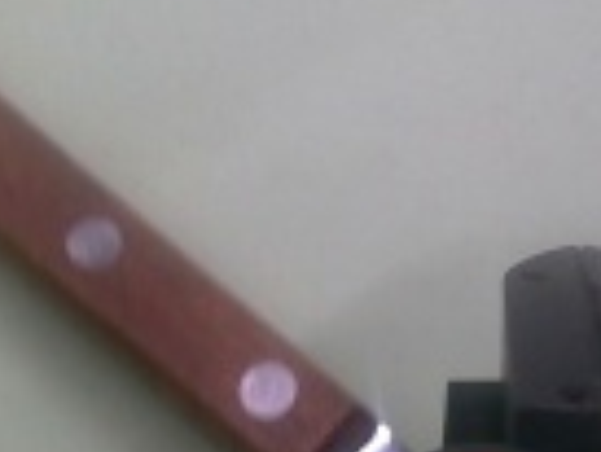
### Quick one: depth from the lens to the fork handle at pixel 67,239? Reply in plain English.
Along the camera's viewing axis, the fork handle at pixel 67,239 is 4.8 inches out.

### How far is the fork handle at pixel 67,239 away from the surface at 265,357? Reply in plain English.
The real-world distance between the fork handle at pixel 67,239 and the surface at 265,357 is approximately 1.1 inches.

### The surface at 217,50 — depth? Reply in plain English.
The distance from the camera to the surface at 217,50 is 5.9 inches.

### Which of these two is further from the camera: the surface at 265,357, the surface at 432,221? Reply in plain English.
When the surface at 265,357 and the surface at 432,221 are compared by camera distance, the farther is the surface at 432,221.

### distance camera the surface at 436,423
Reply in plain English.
The distance from the camera to the surface at 436,423 is 4.8 inches.

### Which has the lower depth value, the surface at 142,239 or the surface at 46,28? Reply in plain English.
In the depth comparison of the surface at 142,239 and the surface at 46,28, the closer one is the surface at 142,239.

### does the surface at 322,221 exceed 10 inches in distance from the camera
No.

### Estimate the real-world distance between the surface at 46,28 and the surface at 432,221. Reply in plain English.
The Euclidean distance from the surface at 46,28 to the surface at 432,221 measures 2.5 inches.

